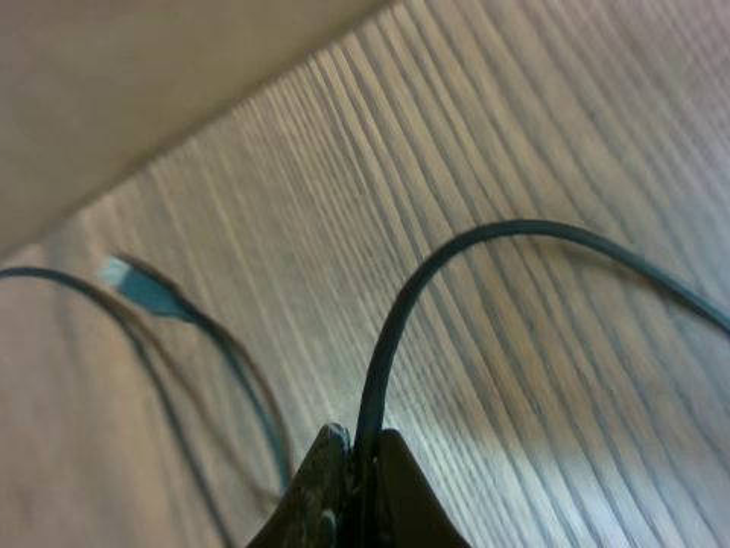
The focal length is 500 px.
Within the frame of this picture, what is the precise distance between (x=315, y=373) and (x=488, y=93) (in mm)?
127

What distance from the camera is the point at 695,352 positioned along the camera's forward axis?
16.1 centimetres

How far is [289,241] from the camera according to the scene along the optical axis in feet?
0.67

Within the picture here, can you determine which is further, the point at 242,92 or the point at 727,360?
the point at 242,92

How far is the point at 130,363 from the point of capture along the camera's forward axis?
0.744ft

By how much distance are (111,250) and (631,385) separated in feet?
0.74

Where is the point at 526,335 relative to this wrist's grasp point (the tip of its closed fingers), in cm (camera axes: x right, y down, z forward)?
(5.7, -1.2, 8.1)

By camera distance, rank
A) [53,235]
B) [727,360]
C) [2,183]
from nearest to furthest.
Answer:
[727,360] < [2,183] < [53,235]

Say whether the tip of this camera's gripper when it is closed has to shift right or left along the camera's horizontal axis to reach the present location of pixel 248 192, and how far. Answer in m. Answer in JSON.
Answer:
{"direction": "left", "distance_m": 0.051}

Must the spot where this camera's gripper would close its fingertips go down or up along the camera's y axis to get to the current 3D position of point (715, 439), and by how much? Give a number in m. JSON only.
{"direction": "down", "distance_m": 0.020}

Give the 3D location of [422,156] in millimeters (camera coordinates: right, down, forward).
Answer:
(22, -45, 189)

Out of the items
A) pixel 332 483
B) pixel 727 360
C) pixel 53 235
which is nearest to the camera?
pixel 332 483

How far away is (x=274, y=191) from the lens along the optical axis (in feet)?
0.68

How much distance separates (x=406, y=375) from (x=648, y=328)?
86mm

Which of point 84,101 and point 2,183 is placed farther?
point 2,183

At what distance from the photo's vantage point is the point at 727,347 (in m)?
0.16

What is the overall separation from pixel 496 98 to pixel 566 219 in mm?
52

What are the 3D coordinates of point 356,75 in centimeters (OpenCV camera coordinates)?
(-0.3, -8.0, 19.8)

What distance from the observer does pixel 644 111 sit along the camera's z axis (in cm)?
16.7

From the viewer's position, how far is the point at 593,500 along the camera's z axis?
0.17 meters

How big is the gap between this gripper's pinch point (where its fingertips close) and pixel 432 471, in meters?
0.10

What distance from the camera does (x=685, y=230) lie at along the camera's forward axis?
0.16 meters

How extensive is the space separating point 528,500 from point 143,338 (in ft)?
0.57

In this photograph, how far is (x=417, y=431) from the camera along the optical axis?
7.36 inches

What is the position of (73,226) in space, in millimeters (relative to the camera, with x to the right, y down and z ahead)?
(-140, -23, 238)

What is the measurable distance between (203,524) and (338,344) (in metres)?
0.10
